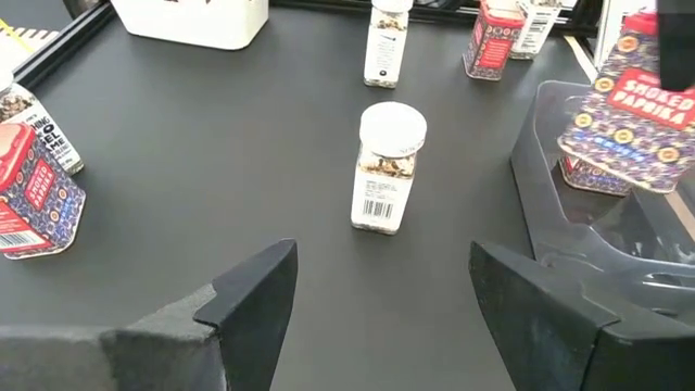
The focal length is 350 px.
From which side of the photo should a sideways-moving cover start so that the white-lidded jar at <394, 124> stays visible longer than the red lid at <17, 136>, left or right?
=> left
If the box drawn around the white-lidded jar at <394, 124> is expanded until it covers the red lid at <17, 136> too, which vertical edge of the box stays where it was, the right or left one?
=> right
